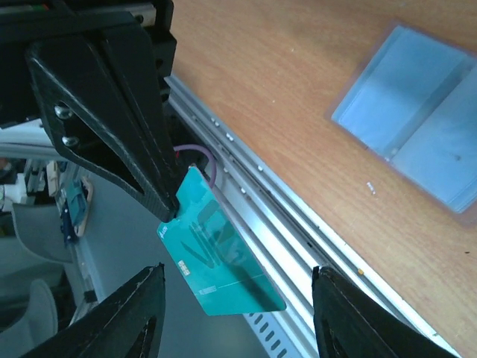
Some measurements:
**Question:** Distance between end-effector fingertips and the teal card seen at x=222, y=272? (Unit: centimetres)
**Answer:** 1.9 cm

